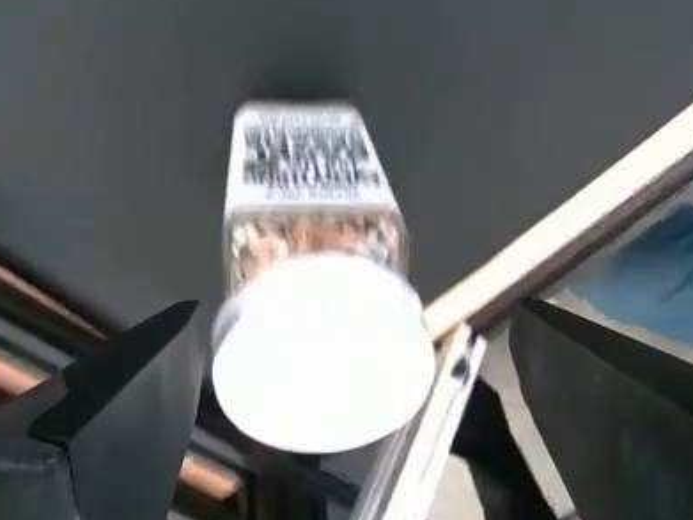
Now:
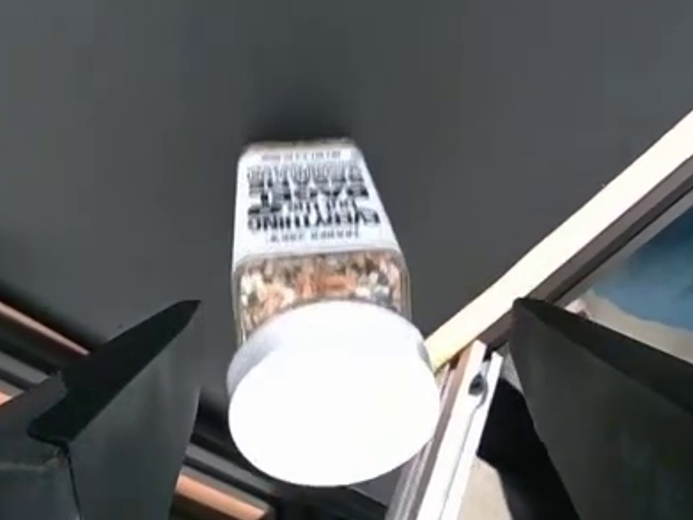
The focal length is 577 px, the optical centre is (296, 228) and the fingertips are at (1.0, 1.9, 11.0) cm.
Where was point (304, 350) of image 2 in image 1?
[297, 306]
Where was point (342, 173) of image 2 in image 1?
[342, 134]
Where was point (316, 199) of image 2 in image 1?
[314, 157]
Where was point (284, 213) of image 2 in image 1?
[281, 169]
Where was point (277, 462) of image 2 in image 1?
[260, 424]
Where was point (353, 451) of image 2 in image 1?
[343, 416]
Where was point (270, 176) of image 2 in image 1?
[267, 133]
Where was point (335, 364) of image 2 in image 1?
[328, 323]
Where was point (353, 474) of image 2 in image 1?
[338, 442]
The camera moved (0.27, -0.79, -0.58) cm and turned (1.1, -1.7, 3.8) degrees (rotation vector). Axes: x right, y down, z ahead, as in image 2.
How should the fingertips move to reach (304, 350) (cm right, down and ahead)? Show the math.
In image 1: (297, 306)
Lens distortion: small
Without the rotation = (297, 306) rotated by (-1.1, 1.7, -3.8) degrees = (320, 317)
Shift in y = 317 - 350 = -33 px
Pixels from centre = 317 - 228 = 89 px
Depth = (focal length × move down - pixels from centre × move ahead) / shift = (577 × (-0.79) - 89 × (-0.58)) / (-33) = (-455.83 - (-51.62)) / (-33) = -404.21 / (-33) = 12.2 cm
Right of the camera = (x - centre x) × depth / focal length = (304 - 296) × 12.2 / 577 = 0.2 cm
Down from the camera = (y - centre y) × depth / focal length = (350 - 228) × 12.2 / 577 = 2.6 cm
From the fingertips = (right, down, depth) - fingertips = (0.2, 2.6, 12.2) - (1.0, 1.9, 11.0) = (-0.8, 0.7, 1.2) cm
If I closed now, would that point be between the fingertips? maybe
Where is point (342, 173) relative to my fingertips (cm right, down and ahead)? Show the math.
In image 1: (342, 134)
Lens distortion: small
Without the rotation = (342, 134) rotated by (-1.1, 1.7, -3.8) degrees = (353, 142)
Shift in y = 142 - 173 = -31 px
Pixels from centre = 142 - 228 = -86 px
Depth = (focal length × move down - pixels from centre × move ahead) / shift = (577 × (-0.79) - (-86) × (-0.58)) / (-31) = (-455.83 - 49.88) / (-31) = -505.71 / (-31) = 16.3 cm
Right of the camera = (x - centre x) × depth / focal length = (342 - 296) × 16.3 / 577 = 1.3 cm
Down from the camera = (y - centre y) × depth / focal length = (173 - 228) × 16.3 / 577 = -1.6 cm
From the fingertips = (right, down, depth) - fingertips = (1.3, -1.6, 16.3) - (1.0, 1.9, 11.0) = (0.3, -3.5, 5.3) cm
If I closed now, would that point be between the fingertips? no
